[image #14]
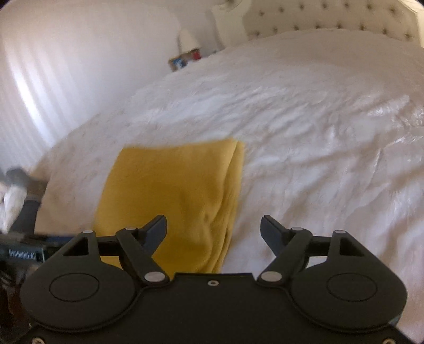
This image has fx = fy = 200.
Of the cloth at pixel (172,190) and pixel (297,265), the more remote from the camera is the cloth at pixel (172,190).
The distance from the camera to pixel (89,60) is 109.2 cm.
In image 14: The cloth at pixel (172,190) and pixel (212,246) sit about 8.4 cm from each other.
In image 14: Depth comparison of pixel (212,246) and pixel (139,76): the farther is pixel (139,76).
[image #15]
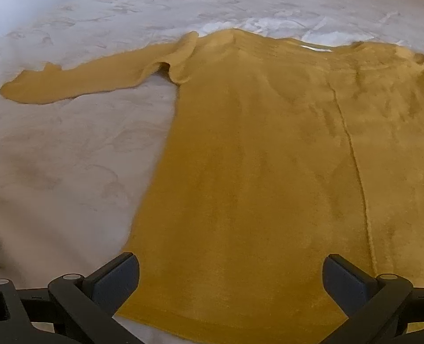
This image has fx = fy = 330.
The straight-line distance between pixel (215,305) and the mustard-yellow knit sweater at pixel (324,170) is 16.0 cm.
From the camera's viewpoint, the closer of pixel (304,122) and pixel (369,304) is pixel (369,304).
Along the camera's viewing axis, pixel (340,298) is 11.0 cm out.
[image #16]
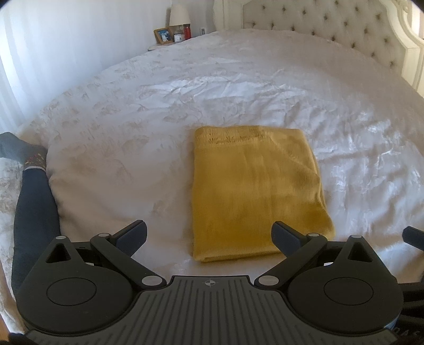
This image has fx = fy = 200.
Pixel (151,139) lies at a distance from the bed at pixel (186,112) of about 12.0 cm.
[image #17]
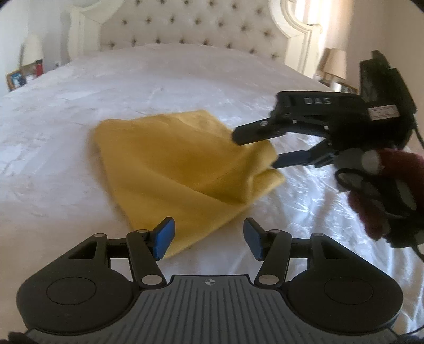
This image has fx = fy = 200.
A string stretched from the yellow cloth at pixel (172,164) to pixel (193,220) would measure 8.7 cm.
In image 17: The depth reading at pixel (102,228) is 16.3 cm.
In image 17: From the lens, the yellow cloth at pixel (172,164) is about 23.6 cm away.
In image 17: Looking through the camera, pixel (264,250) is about 9.5 cm away.
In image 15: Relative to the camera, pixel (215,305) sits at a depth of 21.9 cm.
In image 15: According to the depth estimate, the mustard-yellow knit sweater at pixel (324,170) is 29.4 cm from the camera.
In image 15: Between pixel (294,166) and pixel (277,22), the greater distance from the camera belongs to pixel (277,22).
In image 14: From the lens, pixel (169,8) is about 135.6 cm away.
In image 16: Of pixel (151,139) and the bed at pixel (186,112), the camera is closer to pixel (151,139).
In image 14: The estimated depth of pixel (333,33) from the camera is 65.9 cm.
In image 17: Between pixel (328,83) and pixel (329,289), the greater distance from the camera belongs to pixel (328,83).
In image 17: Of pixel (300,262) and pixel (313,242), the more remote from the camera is pixel (300,262).
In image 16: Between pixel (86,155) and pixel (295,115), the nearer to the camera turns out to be pixel (86,155).
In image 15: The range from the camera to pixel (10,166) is 33.0 cm.
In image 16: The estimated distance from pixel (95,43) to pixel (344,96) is 153.5 cm.
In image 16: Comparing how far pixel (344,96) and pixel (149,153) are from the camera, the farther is pixel (344,96).
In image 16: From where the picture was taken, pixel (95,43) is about 100.6 cm away.
